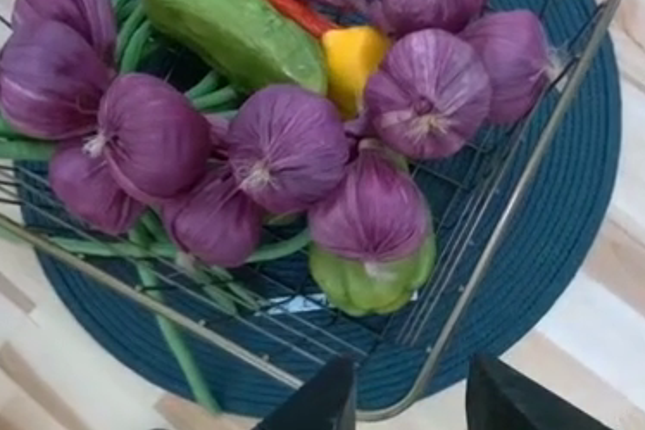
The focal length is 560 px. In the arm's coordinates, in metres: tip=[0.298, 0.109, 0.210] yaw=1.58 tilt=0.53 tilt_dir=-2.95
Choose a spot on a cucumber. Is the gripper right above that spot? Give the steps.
Cucumber: pixel (233, 31)
Going straight down, the gripper lands at: (414, 375)
Offset right in the picture ≈ -0.086 m
Offset up in the picture ≈ 0.168 m
Picture right, in the arm's axes = (cos(yaw), sin(yaw)) = (cos(1.58), sin(1.58)) = (-0.009, 1.000)
Picture up, in the arm's axes = (-sin(yaw), cos(yaw)) = (-1.000, -0.009)
Move = offset right * picture right + offset up * picture up = -0.086 * (-0.009, 1.000) + 0.168 * (-1.000, -0.009) = (-0.167, -0.088) m
Goal = tip + move = (0.298, 0.109) + (-0.167, -0.088) = (0.131, 0.021) m
Distance to move = sqrt((-0.167)^2 + (-0.088)^2) = 0.189 m
Lined up (within 0.02 m)? 0.189 >= 0.02, so no
